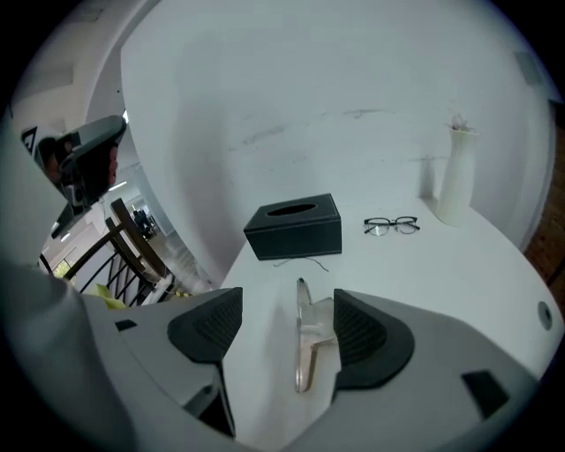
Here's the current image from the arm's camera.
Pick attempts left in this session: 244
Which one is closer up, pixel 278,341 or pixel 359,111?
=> pixel 278,341
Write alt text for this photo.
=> A gripper reaches over a white table holding a few household items.
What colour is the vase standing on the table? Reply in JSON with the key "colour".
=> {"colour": "white"}
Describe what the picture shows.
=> A wide-angle view past two dark gripper fingers shows a white table with a tissue box, a pair of glasses, a vase and a slim shiny object.
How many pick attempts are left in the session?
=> 244 pick attempts
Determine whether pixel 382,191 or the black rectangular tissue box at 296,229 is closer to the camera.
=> black rectangular tissue box at 296,229
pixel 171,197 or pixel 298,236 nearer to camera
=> pixel 298,236
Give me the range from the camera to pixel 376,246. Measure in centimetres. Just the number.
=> 26.4
